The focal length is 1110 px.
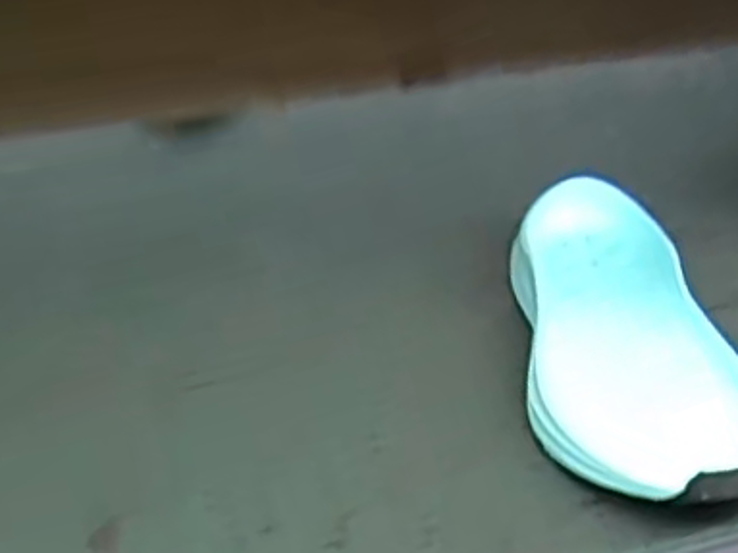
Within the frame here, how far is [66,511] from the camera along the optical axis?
396 mm

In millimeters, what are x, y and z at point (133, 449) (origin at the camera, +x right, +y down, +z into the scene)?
(-87, 65, 421)

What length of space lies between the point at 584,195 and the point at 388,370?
13.2 centimetres

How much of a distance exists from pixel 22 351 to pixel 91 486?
9.6 cm

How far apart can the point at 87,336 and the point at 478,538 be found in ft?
0.67

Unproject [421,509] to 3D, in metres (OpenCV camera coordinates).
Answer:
(0.018, 0.081, 0.383)

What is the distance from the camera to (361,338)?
0.47m

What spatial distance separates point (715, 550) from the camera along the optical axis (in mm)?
363

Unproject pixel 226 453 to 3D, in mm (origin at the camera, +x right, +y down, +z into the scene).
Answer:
(-52, 65, 413)

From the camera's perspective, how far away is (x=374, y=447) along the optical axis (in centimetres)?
40.8

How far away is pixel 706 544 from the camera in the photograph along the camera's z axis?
36.6 centimetres

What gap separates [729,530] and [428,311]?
0.571 ft

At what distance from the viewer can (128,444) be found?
0.42 metres

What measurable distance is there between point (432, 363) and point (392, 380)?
0.02 meters

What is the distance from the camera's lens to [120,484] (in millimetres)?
405

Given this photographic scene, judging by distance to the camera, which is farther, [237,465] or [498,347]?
[498,347]

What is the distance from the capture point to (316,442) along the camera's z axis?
1.358 feet

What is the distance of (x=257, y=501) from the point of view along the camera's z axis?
1.286ft

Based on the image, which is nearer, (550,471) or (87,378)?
(550,471)

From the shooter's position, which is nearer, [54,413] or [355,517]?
[355,517]
